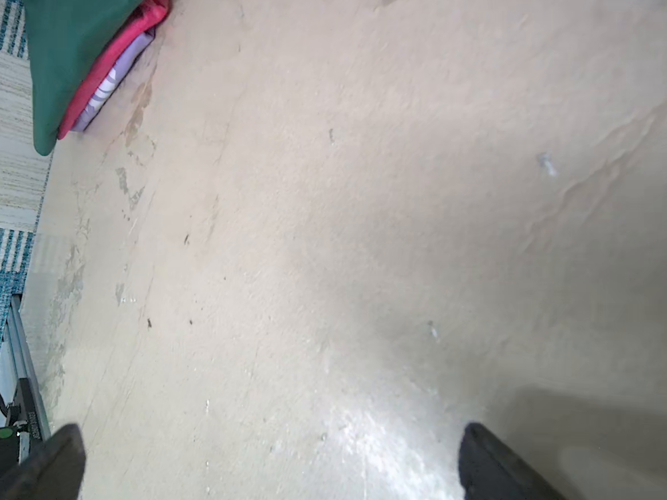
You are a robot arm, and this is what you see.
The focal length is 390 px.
<question>How far does the pink shirt at (x=153, y=10) lie from the point of view of this shot?
(1) 55.6 cm
(2) 230.1 cm
(3) 27.3 cm
(4) 113.1 cm</question>
<answer>3</answer>
<question>Depth to the spot at pixel (x=626, y=454), please.
(1) 6.3 cm
(2) 9.7 cm</question>
<answer>2</answer>
<question>How far apart, point to point, are the spot at pixel (x=456, y=186) and the pink shirt at (x=153, y=10)?
(1) 19.2 cm
(2) 41.4 cm
(3) 28.1 cm</question>
<answer>3</answer>
<question>Can you tell if the spot at pixel (x=418, y=134) is more than 30 cm away from the camera?
(1) No
(2) Yes</question>
<answer>1</answer>
<question>what is distance of the spot at pixel (x=456, y=186) to the camera
(1) 7.5 cm
(2) 12.5 cm</question>
<answer>2</answer>
<question>Depth ordering question: the spot at pixel (x=95, y=327) in front of the spot at pixel (x=305, y=460) relative to the camera?
(1) No
(2) Yes</question>
<answer>1</answer>
<question>How far are the spot at pixel (x=95, y=327) and the spot at pixel (x=305, y=460) from each other?
(1) 12.9 cm
(2) 25.3 cm
(3) 49.7 cm</question>
<answer>2</answer>
